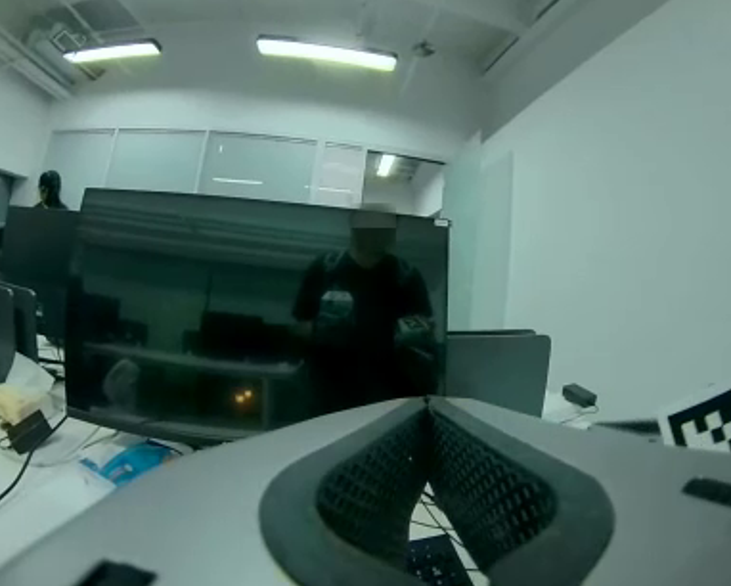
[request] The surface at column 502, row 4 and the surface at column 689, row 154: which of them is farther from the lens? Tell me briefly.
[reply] the surface at column 502, row 4
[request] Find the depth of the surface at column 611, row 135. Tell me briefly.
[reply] It's about 114 cm away.
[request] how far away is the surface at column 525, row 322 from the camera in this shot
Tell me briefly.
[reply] About 203 cm.
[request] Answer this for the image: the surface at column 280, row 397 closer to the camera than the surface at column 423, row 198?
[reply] Yes
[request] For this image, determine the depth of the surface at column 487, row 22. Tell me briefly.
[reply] That's 210 cm.
